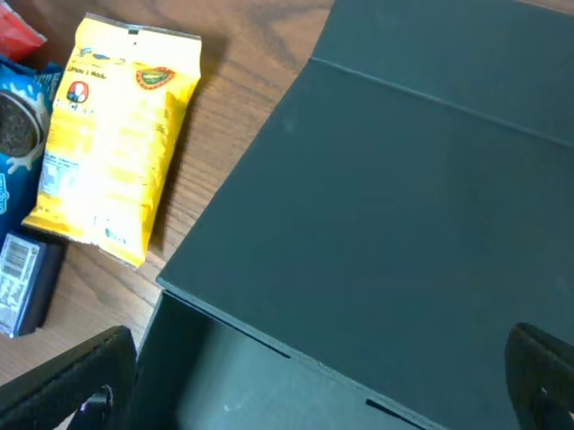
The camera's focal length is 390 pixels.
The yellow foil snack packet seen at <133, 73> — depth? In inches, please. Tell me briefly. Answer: Roughly 11.0 inches.
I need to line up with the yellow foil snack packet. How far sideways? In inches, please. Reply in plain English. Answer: Roughly 5.2 inches to the left for the yellow foil snack packet.
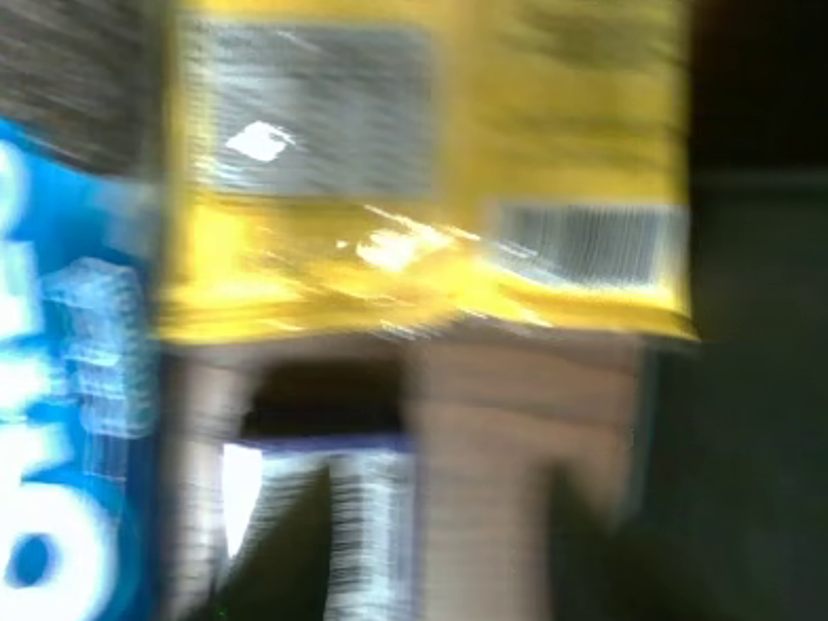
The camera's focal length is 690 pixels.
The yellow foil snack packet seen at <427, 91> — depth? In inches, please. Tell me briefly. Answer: Roughly 5.0 inches.
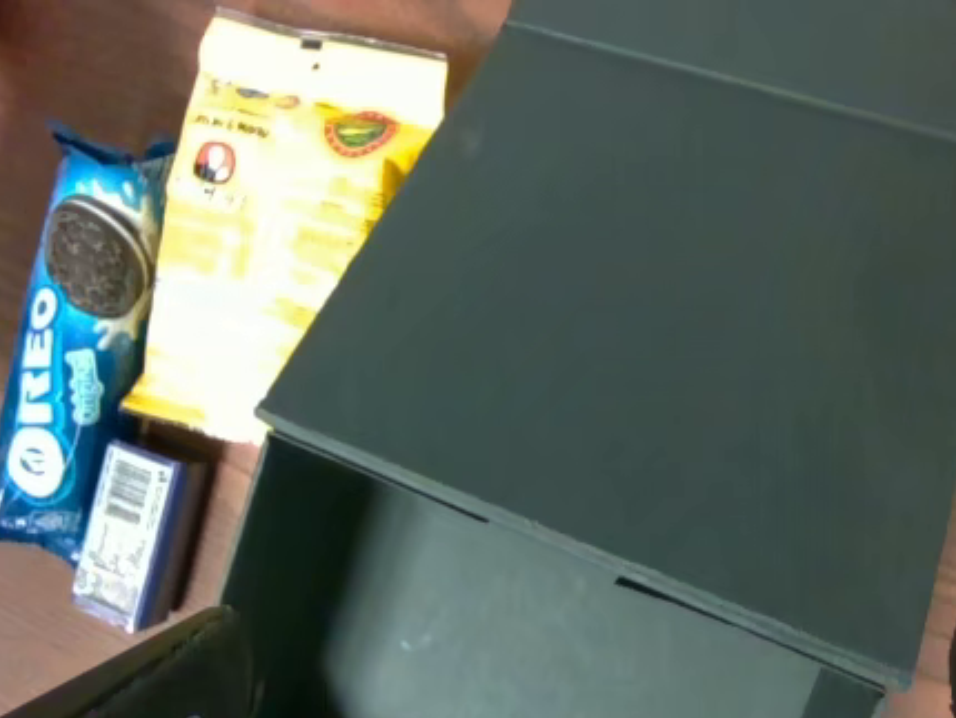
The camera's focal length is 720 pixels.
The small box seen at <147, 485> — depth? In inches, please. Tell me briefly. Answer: Roughly 12.0 inches.
